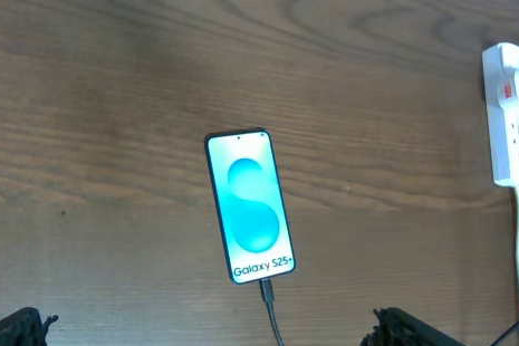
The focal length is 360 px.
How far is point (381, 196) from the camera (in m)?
0.449
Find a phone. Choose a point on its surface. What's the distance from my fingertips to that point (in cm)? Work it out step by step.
Where the fingertips would meet: at (203, 329), depth ≈ 9.5 cm
Phone: at (240, 150), depth ≈ 39.1 cm
Ahead = object depth - fingertip depth = 39.1 - 9.5 = 29.6 cm
Right of the fingertips ≈ 3.7 cm
Down from the fingertips ≈ -8.9 cm
Straight-line distance = √(ahead² + right² + down²) = √(29.6² + 3.7² + (-8.9)²) = 31.1 cm
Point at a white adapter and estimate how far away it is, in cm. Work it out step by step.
Position in the image: (506, 68)
Edge pixels: (504, 42), (518, 186)
Span in pixels = √((518 - 504)² + (186 - 42)²) = 145 px
Physical span ≈ 20.6 cm
Depth = focal length × physical span / span in pixels = 360 × 20.6 / 145 = 51.1 cm
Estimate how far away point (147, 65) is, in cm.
38.0
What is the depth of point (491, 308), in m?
0.481
